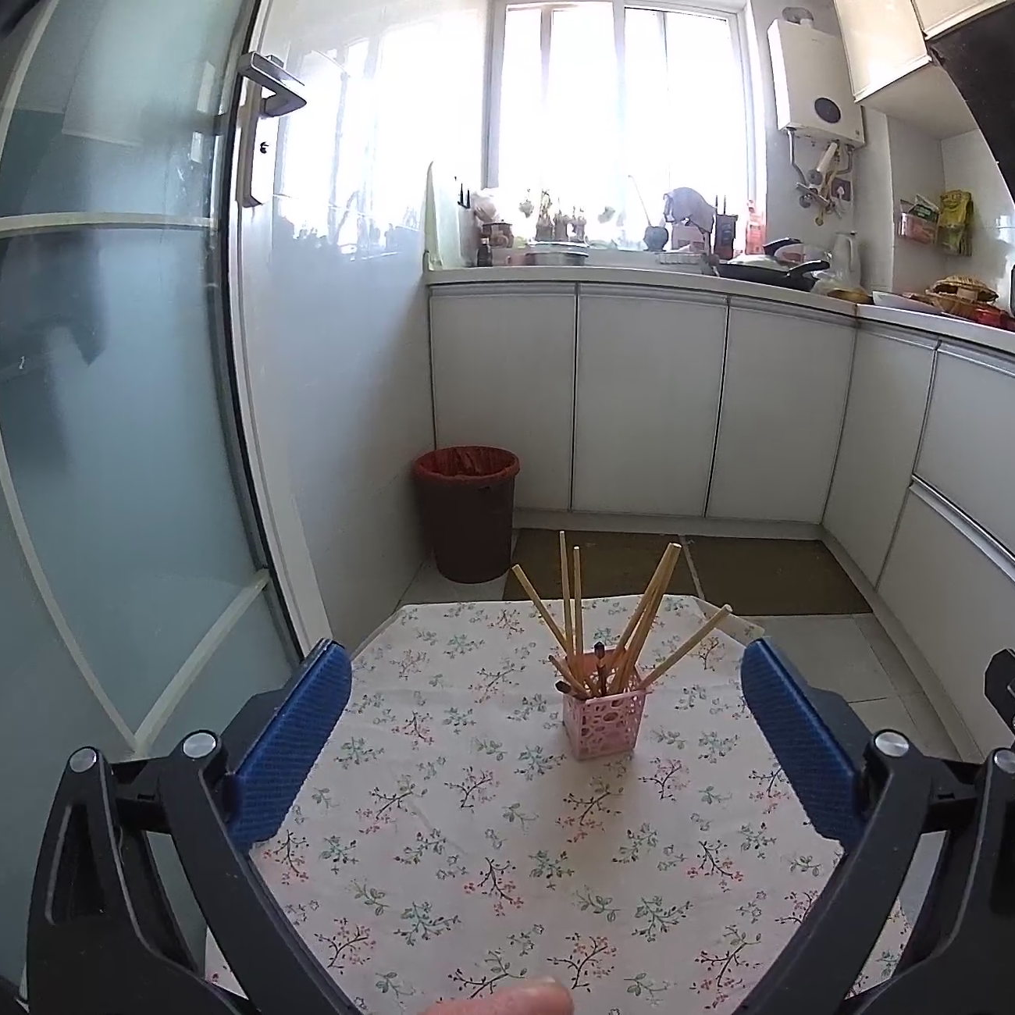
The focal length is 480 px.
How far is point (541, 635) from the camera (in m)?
0.663
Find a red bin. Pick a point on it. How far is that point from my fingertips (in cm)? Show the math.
Where the fingertips would meet: pixel (548, 636), depth ≈ 13.1 cm
Red bin: pixel (468, 512), depth ≈ 114.7 cm
Forward = object depth − fingertip depth = 114.7 − 13.1 = 101.6 cm
Right of the fingertips ≈ -19.5 cm
Down from the fingertips ≈ -3.0 cm
Straight-line distance = √(forward² + right² + down²) = √(101.6² + (-19.5)² + (-3.0)²) = 103.5 cm
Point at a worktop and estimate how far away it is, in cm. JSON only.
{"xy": [471, 860], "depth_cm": 35.9}
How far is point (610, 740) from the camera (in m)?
0.473
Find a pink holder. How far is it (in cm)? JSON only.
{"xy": [602, 724], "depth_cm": 45.6}
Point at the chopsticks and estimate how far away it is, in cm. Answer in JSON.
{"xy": [639, 628], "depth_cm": 48.5}
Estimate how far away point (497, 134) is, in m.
1.496
